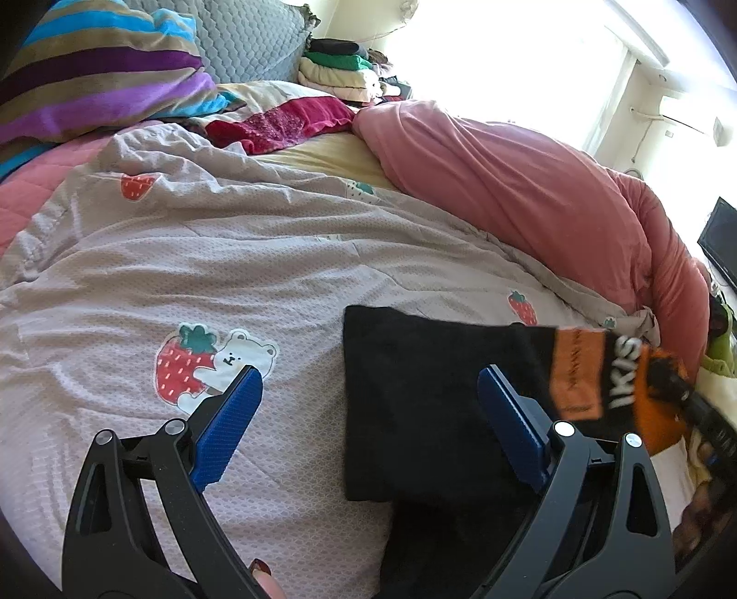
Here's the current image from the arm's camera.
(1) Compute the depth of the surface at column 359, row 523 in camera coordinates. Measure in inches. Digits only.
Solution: 5.1
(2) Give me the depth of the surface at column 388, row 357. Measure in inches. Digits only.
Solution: 8.5
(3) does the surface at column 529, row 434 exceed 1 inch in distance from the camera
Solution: yep
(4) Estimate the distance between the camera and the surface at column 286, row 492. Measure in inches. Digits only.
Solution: 5.2
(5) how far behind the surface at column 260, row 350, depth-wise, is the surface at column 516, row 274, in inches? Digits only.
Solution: 9.7
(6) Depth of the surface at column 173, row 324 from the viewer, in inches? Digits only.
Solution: 7.5
